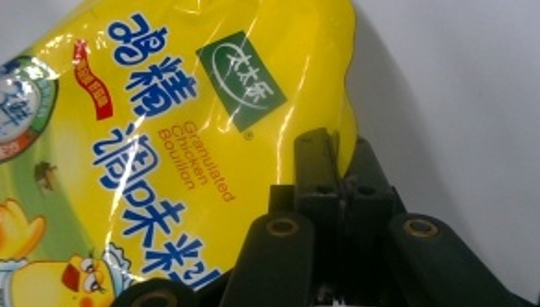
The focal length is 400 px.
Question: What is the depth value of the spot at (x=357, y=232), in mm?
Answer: 78 mm.

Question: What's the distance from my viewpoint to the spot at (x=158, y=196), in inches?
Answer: 5.2 in.

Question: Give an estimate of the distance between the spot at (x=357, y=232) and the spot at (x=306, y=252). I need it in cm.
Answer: 1.8 cm.

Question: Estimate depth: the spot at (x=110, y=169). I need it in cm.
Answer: 13.5 cm.

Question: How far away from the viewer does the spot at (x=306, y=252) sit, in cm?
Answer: 6.4 cm.

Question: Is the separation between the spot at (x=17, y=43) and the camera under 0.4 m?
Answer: Yes.

